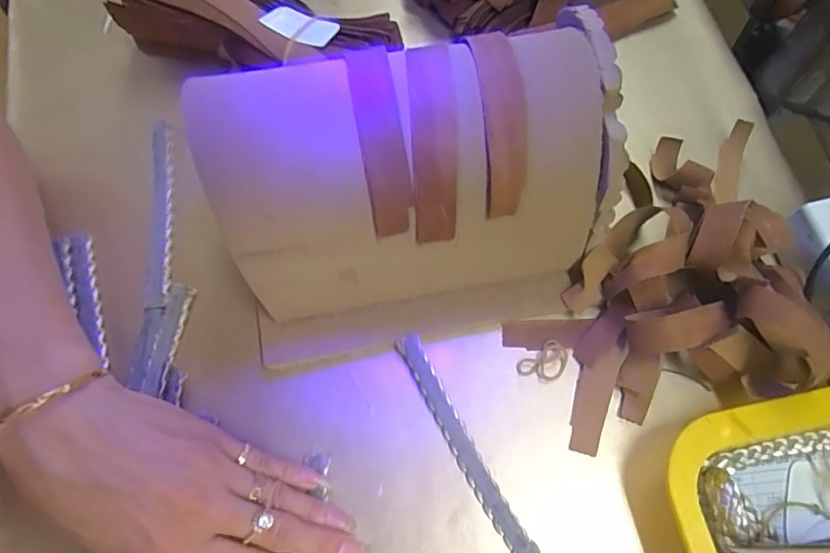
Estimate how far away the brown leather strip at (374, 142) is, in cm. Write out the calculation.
Edge pixels: (364, 48), (399, 235)
True size: about 8.9 cm
Apparent size = sqrt((399 - 364)^2 + (235 - 48)^2) = 190 px
Focal length: about 510 px
Depth = focal length * true size / apparent size = 510 * 8.9 / 190 = 23.9 cm
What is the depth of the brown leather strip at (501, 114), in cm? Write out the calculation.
Edge pixels: (491, 33), (512, 215)
True size: about 8.8 cm
Apparent size = sqrt((512 - 491)^2 + (215 - 33)^2) = 183 px
Depth = focal length * true size / apparent size = 510 * 8.8 / 183 = 24.5 cm
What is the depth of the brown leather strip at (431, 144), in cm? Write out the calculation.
Edge pixels: (430, 45), (440, 241)
True size: about 9.4 cm
Apparent size = sqrt((440 - 430)^2 + (241 - 45)^2) = 196 px
Depth = focal length * true size / apparent size = 510 * 9.4 / 196 = 24.5 cm
